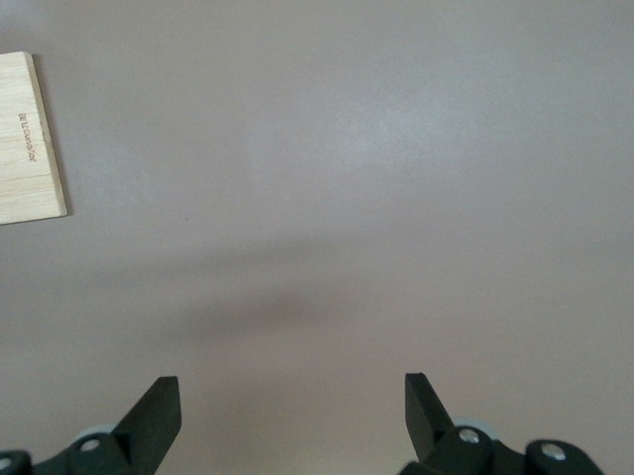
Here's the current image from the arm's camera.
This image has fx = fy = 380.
Q: what depth is the point at (600, 307) at
A: about 23.0 in
Q: What is the depth value of the point at (87, 417)?
A: about 25.4 in
Q: How far does the camera sit from the point at (201, 39)?
A: about 21.6 in
Q: For this image, determine the depth of the point at (115, 126).
A: about 22.5 in
Q: dist the point at (589, 167) to the point at (600, 307)?
A: about 8.5 in
